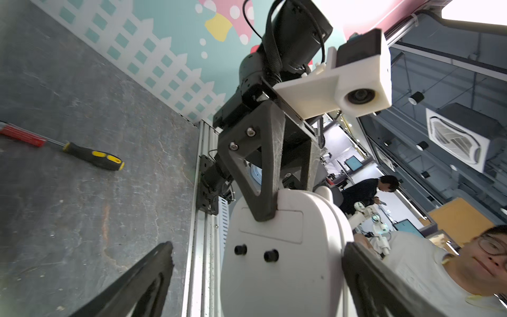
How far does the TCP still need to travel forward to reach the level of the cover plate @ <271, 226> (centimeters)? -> Around 2.3 cm
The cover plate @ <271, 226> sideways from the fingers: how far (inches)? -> Right by 0.4 in
